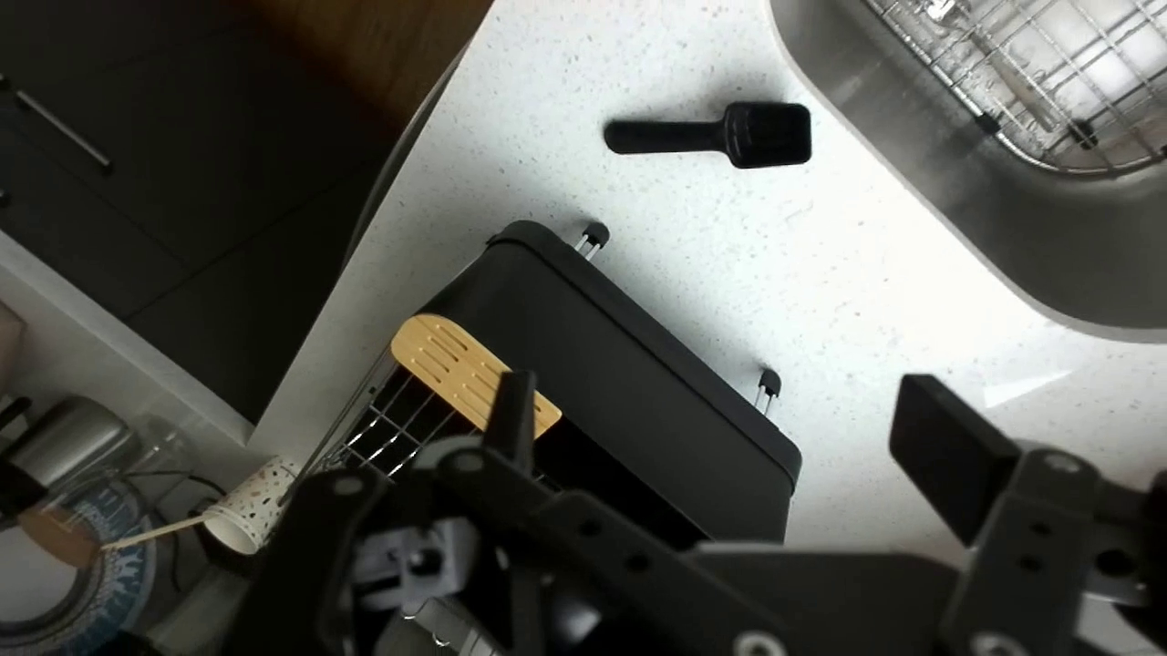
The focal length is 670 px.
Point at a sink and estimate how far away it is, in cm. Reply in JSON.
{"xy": [1048, 237], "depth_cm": 56.2}
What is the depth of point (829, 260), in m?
0.493
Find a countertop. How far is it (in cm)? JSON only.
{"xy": [876, 264], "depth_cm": 48.2}
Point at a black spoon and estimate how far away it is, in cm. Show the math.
Pixel: (716, 137)
Opposite edges: (603, 135), (810, 135)
Size in pixels = 810 - 603 = 207 px
Real size: about 15.0 cm
Depth = focal length * real size / size in pixels = 670 * 15.0 / 207 = 48.6 cm
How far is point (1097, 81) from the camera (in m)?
0.564
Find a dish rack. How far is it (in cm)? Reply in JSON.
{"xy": [637, 383], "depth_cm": 46.3}
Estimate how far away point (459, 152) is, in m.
0.559
